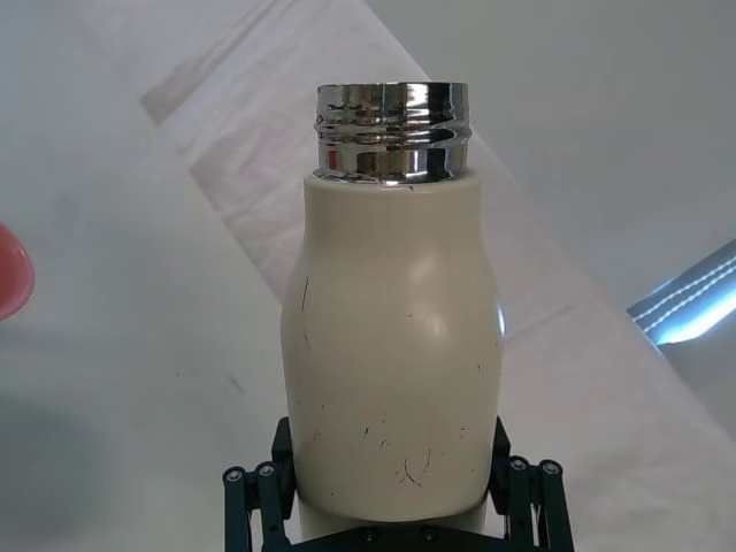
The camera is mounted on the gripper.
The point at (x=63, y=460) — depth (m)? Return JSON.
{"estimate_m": 0.230}

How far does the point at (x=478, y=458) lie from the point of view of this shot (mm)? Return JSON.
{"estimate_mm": 142}

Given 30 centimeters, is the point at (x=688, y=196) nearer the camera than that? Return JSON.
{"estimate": false}

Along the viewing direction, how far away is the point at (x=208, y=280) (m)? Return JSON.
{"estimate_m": 0.455}

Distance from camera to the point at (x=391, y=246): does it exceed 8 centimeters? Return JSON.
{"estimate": true}

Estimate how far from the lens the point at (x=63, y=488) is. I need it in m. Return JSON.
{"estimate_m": 0.221}

